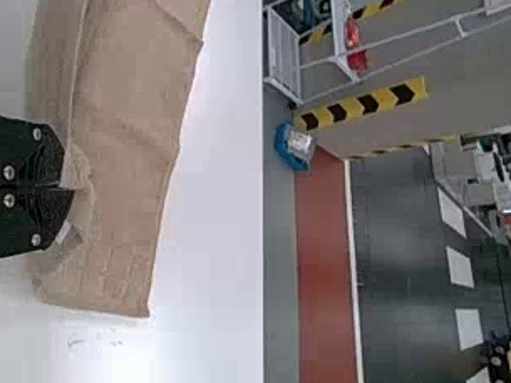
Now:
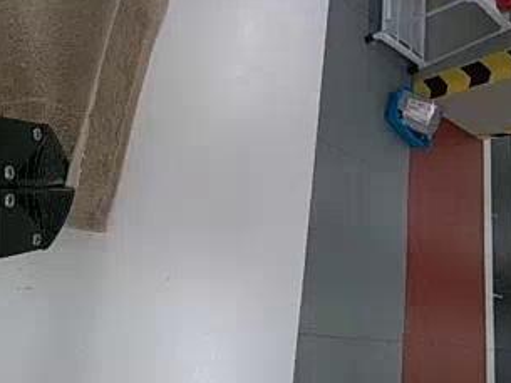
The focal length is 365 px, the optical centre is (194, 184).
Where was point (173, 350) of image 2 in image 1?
[198, 365]
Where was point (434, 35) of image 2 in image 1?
[307, 79]
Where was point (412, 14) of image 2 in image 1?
[291, 64]
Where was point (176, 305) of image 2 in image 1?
[197, 335]
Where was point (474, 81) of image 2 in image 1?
[336, 118]
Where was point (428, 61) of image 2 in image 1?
[303, 100]
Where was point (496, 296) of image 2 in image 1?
[359, 285]
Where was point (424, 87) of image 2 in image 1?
[302, 121]
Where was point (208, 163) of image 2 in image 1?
[205, 235]
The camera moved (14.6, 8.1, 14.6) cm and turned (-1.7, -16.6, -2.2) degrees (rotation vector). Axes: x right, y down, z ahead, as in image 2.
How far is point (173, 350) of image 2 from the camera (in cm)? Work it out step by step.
Match in image 1: (198, 365)
Lens distortion: small
With the camera's turn undone = (198, 365) rotated by (1.7, 16.6, 2.2) degrees = (299, 361)
Disparity in x = 299 − 173 = 126 px
Pixels from centre = 299 − 194 = 105 px
Depth = (focal length × move right − pixels from centre × move ahead) ÷ disparity = (365 × 14.6 − 105 × 14.6) ÷ 126 = (5329 − 1533) ÷ 126 = 3796 ÷ 126 = 30.1 cm
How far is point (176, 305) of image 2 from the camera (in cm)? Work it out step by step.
Match in image 1: (197, 335)
Lens distortion: small
With the camera's turn undone = (197, 335) rotated by (1.7, 16.6, 2.2) degrees = (299, 331)
Disparity in x = 299 − 176 = 123 px
Pixels from centre = 299 − 194 = 105 px
Depth = (focal length × move right − pixels from centre × move ahead) ÷ disparity = (365 × 14.6 − 105 × 14.6) ÷ 123 = (5329 − 1533) ÷ 123 = 3796 ÷ 123 = 30.9 cm
